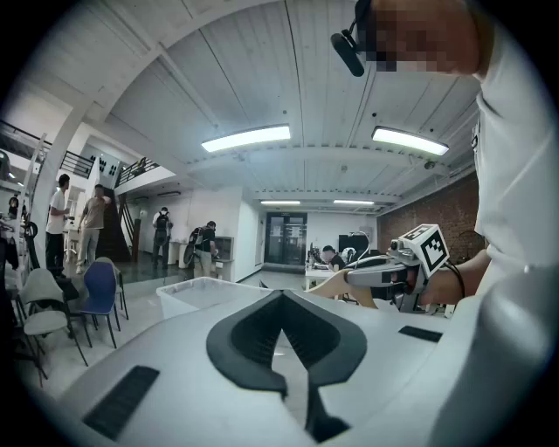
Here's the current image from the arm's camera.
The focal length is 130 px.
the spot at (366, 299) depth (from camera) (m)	0.19
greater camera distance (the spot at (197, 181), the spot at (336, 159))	spot at (197, 181)
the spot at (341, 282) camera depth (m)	0.20
